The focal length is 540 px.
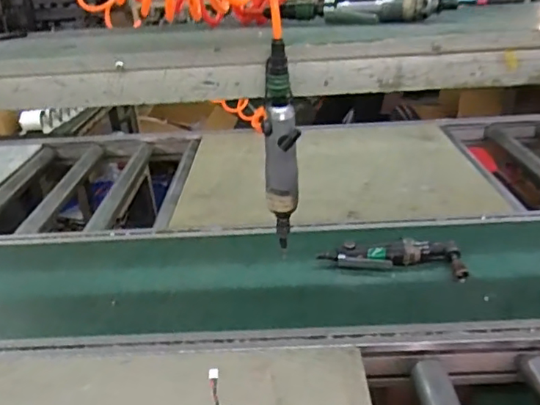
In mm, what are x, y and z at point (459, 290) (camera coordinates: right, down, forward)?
(298, 139, 853)

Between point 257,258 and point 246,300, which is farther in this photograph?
point 257,258

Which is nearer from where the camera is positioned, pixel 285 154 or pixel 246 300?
pixel 285 154

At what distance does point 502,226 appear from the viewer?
103.9 centimetres

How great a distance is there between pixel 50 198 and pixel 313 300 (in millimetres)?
792

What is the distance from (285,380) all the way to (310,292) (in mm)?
228

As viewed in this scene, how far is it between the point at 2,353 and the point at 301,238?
53.2 cm

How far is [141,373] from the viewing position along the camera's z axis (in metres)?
0.72

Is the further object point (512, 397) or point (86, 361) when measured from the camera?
point (512, 397)

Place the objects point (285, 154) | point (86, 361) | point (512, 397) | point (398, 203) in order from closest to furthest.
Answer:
point (285, 154) → point (86, 361) → point (398, 203) → point (512, 397)

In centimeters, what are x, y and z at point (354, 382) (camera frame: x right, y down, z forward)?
(10.6, 22.8, 68.6)

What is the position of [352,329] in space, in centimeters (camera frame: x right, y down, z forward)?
(12.1, 18.7, 79.8)

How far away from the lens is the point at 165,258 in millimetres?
970

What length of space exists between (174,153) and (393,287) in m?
1.00

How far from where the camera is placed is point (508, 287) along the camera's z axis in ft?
2.75

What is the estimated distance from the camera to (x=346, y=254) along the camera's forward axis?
3.036 feet

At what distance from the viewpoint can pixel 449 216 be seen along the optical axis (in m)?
1.09

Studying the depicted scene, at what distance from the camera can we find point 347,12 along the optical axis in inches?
29.72

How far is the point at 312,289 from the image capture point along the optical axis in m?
0.91

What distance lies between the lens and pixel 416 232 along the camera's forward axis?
1.01 meters

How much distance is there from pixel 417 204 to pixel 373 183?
138 mm

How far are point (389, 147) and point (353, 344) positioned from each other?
2.812 ft

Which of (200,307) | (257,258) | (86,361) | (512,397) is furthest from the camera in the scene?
(512,397)
